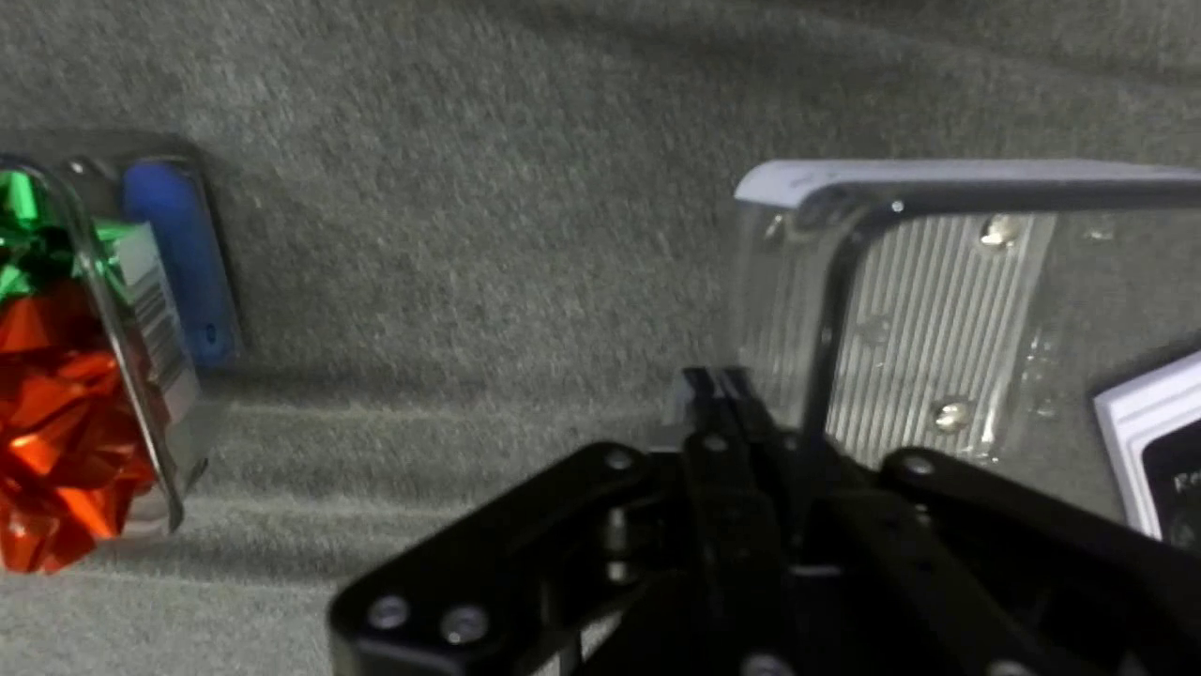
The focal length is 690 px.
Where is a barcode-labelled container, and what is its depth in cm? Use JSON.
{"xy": [118, 320], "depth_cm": 16.5}
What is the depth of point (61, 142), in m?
0.208
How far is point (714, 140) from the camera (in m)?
0.215
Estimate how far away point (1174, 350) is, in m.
0.261
